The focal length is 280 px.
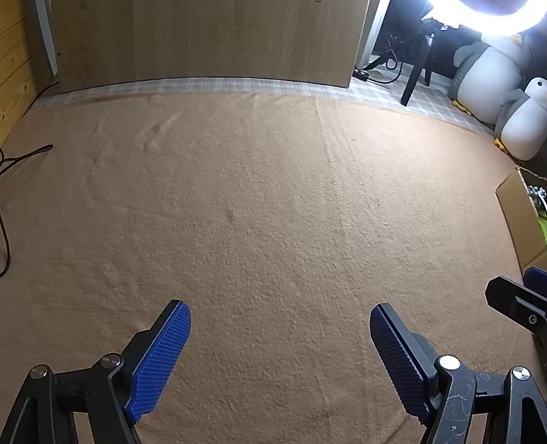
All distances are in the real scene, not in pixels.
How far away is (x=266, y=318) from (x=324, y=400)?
9.1 centimetres

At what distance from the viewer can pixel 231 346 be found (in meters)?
0.217

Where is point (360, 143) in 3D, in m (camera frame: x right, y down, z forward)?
(0.125, -0.114, 0.377)

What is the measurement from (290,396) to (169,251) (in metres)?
0.174

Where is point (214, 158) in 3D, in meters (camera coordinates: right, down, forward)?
(-0.071, -0.078, 0.327)

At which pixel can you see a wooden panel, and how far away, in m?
(206, 1), 0.331 m

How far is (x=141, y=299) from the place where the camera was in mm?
228

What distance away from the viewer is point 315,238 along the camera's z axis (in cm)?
28.4

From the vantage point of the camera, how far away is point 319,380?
208 mm

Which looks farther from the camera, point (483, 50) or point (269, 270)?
point (483, 50)

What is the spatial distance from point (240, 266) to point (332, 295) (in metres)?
0.091

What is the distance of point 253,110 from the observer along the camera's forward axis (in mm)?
387

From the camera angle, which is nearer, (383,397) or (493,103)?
(383,397)

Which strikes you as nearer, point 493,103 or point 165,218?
point 165,218

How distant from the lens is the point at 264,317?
0.234 m

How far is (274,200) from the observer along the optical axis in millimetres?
304

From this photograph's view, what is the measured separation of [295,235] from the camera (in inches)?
11.13

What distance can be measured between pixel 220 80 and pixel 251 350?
0.421m
